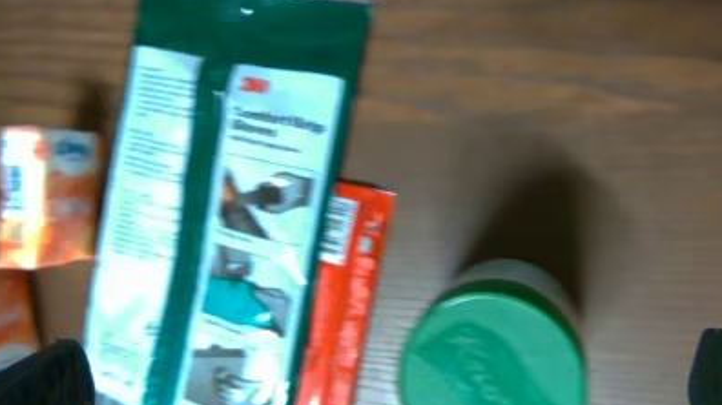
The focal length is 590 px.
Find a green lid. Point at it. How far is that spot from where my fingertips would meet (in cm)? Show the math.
Where the fingertips would meet: at (379, 389), depth ~ 9.5 cm
Green lid: at (493, 393), depth ~ 19.9 cm
Ahead = object depth - fingertip depth = 19.9 - 9.5 = 10.4 cm
Right of the fingertips ~ 3.8 cm
Down from the fingertips ~ 4.0 cm
Total distance = sqrt(ahead**2 + right**2 + down**2) = sqrt(10.4**2 + 3.8**2 + 4.0**2) = 11.8 cm
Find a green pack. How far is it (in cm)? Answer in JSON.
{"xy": [247, 53], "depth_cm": 31.2}
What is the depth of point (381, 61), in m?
0.30
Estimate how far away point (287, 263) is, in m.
0.30
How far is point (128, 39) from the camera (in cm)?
34.5
